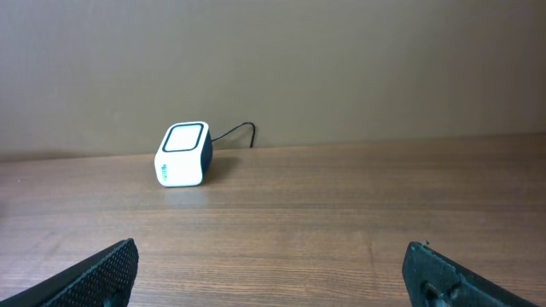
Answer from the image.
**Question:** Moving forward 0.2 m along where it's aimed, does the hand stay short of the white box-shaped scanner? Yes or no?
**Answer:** yes

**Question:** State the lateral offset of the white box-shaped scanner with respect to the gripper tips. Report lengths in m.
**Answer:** left by 0.16 m

